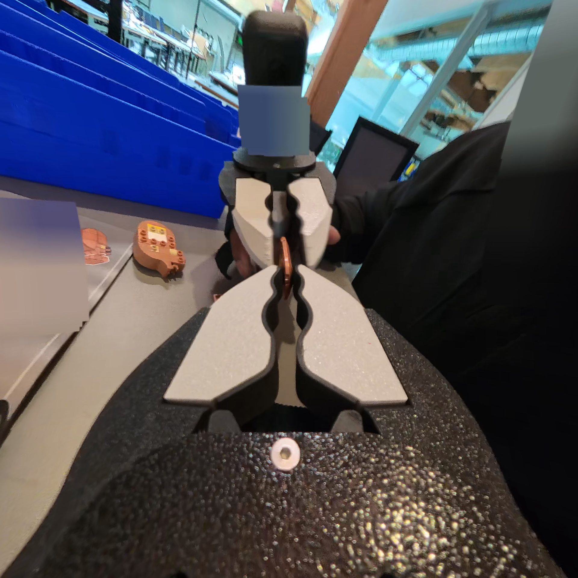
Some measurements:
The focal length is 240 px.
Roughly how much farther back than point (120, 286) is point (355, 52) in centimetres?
Approx. 115.2 centimetres.
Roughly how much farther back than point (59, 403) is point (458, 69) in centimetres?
Approx. 358.6 centimetres.
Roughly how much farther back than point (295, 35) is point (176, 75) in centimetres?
Approx. 363.7 centimetres.
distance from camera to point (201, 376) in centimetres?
Approx. 6.8 centimetres.
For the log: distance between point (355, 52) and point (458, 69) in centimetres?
Approx. 383.6 centimetres.
